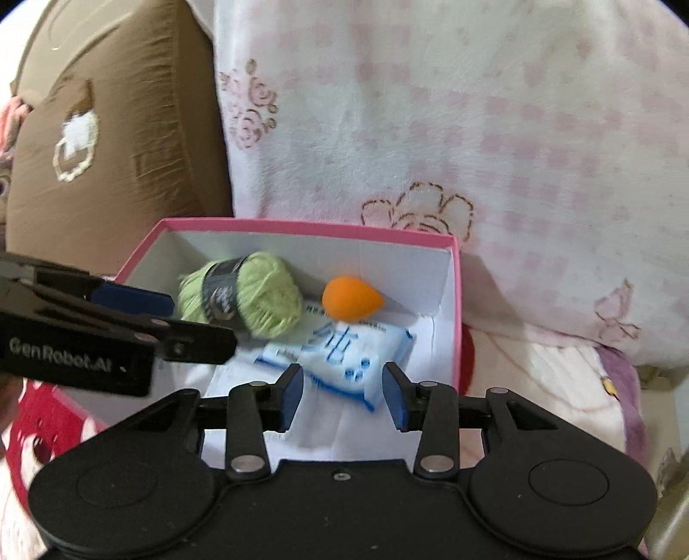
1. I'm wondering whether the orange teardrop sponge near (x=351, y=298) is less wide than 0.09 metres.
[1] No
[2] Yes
[2] Yes
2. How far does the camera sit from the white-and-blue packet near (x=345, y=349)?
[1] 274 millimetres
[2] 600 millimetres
[1] 274 millimetres
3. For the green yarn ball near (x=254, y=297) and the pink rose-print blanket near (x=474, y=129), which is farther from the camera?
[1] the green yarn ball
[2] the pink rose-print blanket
[1] the green yarn ball
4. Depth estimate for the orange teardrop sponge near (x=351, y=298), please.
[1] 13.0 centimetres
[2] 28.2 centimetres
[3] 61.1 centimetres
[2] 28.2 centimetres
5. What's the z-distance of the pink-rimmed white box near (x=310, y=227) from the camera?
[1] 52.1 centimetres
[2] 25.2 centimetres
[2] 25.2 centimetres
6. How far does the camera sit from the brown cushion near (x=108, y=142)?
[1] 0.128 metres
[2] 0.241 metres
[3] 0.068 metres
[2] 0.241 metres
